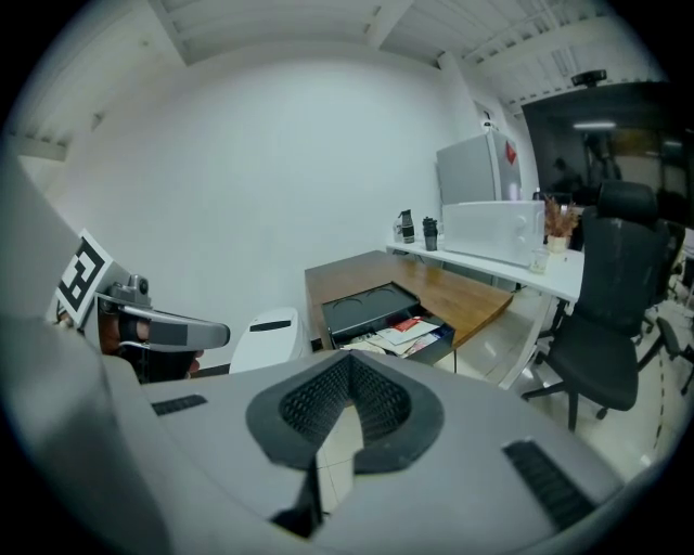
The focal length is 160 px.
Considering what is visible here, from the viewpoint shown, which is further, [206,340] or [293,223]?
[293,223]

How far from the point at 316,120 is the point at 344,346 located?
1373mm

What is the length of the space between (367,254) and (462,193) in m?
0.91

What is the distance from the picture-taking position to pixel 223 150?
775 millimetres

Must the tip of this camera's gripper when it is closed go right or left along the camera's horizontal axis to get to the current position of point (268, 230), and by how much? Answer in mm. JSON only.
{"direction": "left", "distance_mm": 535}

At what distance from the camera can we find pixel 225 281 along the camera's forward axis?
3.268 ft

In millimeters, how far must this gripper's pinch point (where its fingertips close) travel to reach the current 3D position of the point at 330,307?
347

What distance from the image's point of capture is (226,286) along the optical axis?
1008 millimetres

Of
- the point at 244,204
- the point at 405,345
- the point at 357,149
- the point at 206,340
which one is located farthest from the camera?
the point at 357,149

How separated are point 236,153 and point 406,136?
131.4cm

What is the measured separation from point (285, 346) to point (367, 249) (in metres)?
0.88

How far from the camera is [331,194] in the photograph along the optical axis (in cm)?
108.4

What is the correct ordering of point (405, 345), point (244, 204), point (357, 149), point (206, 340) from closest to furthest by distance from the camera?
point (206, 340)
point (405, 345)
point (244, 204)
point (357, 149)

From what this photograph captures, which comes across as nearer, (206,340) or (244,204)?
(206,340)

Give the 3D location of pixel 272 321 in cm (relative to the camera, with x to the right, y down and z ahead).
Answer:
(-49.7, 32.3, 98.2)

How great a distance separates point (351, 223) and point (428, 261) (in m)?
0.74

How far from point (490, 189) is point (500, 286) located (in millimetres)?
734

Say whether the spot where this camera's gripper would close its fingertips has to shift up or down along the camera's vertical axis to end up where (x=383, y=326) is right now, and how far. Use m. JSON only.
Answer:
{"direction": "down", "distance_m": 0.081}

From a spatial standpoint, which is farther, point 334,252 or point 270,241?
point 334,252

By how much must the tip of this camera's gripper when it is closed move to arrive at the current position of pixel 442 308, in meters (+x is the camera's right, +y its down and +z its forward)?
(0.290, 0.059, 0.346)

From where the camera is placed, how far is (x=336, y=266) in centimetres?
109.7

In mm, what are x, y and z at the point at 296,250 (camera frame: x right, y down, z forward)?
(-369, -145, 1111)

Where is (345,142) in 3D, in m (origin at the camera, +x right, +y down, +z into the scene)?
(-0.029, -0.937, 1.010)

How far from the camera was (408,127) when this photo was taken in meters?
1.10

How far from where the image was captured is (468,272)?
1.15m

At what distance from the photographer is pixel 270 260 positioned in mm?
1071

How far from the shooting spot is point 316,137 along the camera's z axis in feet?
3.09
